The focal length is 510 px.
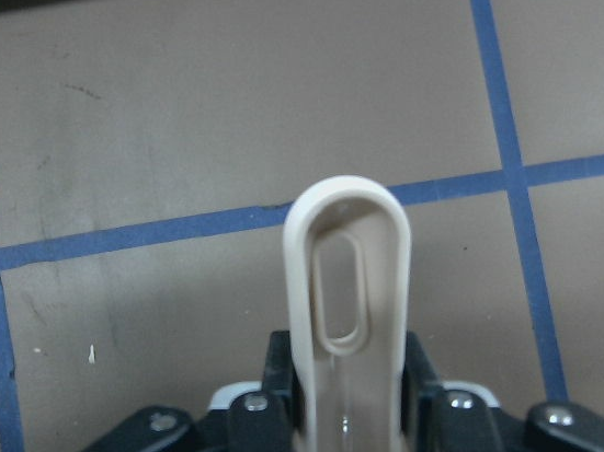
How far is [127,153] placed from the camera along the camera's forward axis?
23.1 centimetres

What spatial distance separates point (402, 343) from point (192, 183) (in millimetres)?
131

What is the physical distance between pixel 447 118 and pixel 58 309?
19.3 cm

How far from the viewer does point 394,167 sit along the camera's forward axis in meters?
0.233

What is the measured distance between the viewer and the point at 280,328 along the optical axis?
0.224 metres

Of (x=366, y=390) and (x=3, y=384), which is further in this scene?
(x=3, y=384)

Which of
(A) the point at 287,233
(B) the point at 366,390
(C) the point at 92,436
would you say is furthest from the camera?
(C) the point at 92,436

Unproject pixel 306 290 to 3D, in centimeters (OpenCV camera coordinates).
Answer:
(0.1, 1.6, 12.9)

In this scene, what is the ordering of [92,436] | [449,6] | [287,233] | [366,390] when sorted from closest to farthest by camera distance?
[287,233], [366,390], [92,436], [449,6]

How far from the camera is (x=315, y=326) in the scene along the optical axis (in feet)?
0.480

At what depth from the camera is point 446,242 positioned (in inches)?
9.06

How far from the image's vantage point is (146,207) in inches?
9.00

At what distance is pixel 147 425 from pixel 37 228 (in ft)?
0.513

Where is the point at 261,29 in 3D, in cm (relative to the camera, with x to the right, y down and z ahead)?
(-1.9, -9.1, 23.8)

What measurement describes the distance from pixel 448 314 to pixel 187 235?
121 mm

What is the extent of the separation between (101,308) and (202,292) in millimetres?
44

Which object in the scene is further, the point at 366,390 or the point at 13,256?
the point at 13,256

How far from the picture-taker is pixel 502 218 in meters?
0.232

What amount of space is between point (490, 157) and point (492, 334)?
0.080 meters

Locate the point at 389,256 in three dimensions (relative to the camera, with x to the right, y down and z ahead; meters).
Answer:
(0.023, 0.008, 0.132)

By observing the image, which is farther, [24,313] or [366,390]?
[24,313]

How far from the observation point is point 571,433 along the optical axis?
9.6 centimetres

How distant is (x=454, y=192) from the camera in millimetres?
232
